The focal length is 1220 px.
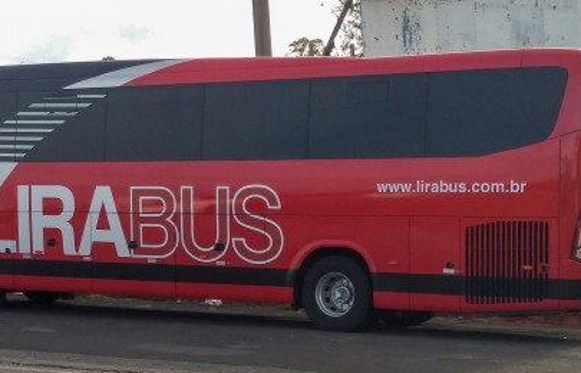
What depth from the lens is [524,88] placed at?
47.9ft

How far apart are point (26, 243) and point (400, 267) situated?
590cm

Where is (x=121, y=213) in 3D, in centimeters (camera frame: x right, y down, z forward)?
(-239, 37, 1714)

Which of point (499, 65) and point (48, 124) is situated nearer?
point (499, 65)

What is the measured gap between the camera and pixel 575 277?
1422 cm

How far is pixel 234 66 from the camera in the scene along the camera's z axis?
16.6 m

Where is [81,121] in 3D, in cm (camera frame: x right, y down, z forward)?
(-302, -94, 1745)

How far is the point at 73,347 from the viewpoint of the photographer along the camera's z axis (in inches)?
543

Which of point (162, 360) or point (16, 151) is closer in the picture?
point (162, 360)

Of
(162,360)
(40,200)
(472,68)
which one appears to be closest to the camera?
(162,360)

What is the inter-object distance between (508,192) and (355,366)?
11.0 ft

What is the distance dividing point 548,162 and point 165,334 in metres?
5.07

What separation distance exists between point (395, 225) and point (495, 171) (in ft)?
4.81

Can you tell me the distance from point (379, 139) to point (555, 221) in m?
2.48

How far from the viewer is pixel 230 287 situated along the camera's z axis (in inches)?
645

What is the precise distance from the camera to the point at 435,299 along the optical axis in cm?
1499

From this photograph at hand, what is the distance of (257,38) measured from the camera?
70.7ft

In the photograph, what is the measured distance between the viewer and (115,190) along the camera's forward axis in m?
17.2

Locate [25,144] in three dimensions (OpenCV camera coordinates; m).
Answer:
(-3.93, -0.63, 17.89)

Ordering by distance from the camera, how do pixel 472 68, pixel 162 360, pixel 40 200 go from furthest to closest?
1. pixel 40 200
2. pixel 472 68
3. pixel 162 360

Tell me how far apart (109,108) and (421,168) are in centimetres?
478

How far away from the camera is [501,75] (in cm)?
1480
